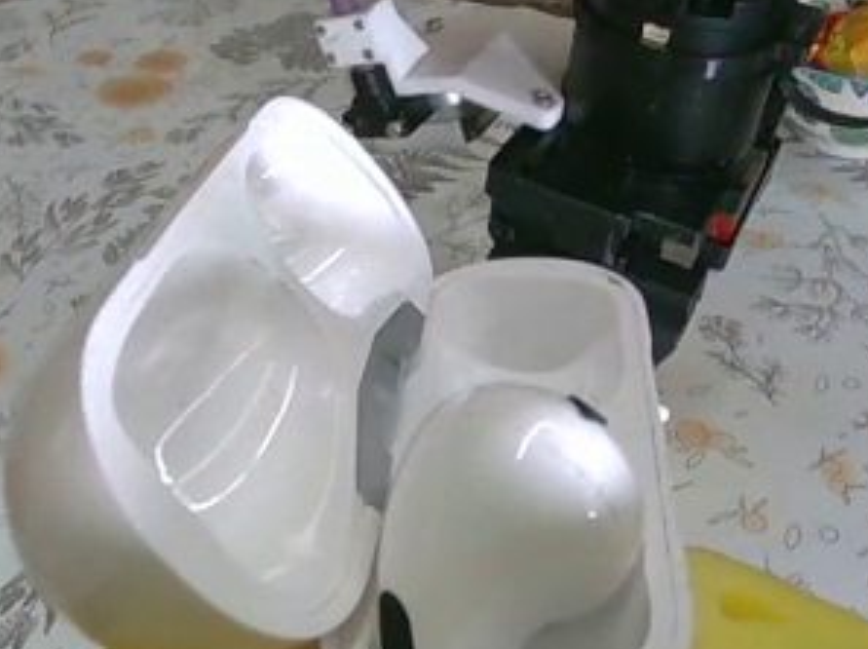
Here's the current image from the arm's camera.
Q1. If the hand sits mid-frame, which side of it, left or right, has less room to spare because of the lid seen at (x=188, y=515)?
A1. Left.

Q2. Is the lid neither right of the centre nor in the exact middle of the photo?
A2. Yes.

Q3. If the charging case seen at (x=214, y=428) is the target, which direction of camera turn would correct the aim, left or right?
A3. Left.

